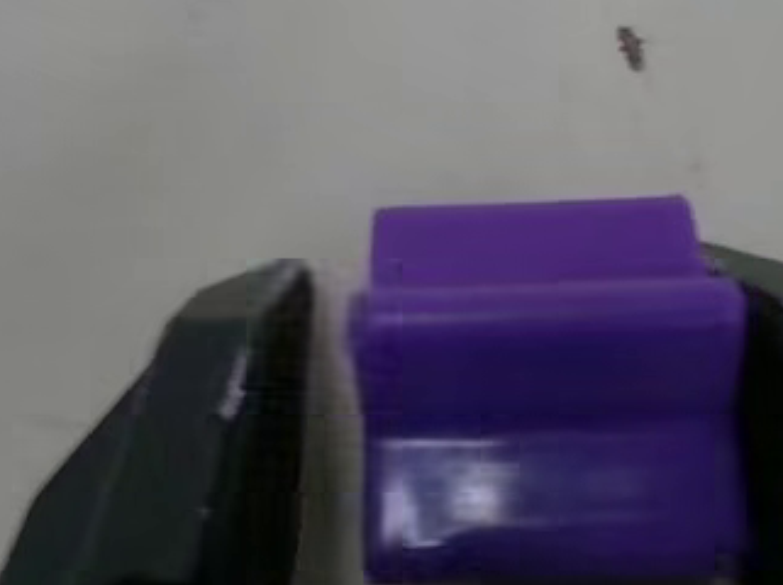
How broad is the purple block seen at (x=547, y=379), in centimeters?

3.1 centimeters

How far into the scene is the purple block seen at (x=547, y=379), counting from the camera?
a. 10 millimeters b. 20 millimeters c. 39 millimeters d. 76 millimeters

d.

